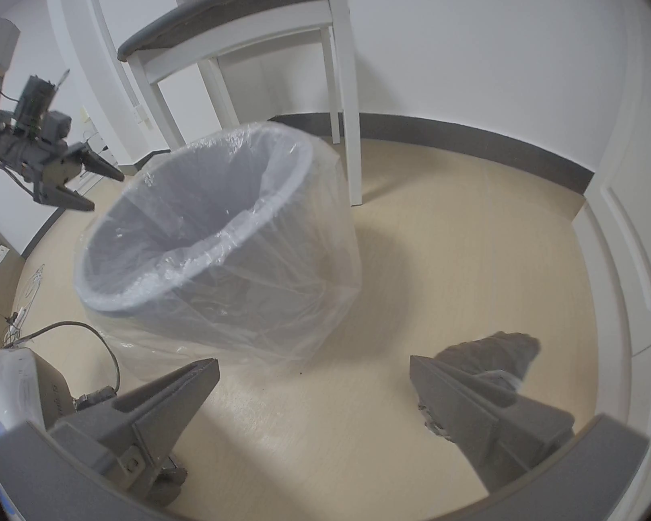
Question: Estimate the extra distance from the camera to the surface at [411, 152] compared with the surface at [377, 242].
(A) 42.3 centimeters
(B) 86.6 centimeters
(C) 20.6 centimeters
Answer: C

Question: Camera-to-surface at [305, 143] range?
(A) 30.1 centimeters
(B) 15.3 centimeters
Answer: B

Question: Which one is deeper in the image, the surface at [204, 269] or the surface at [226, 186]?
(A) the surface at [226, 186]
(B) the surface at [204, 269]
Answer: A

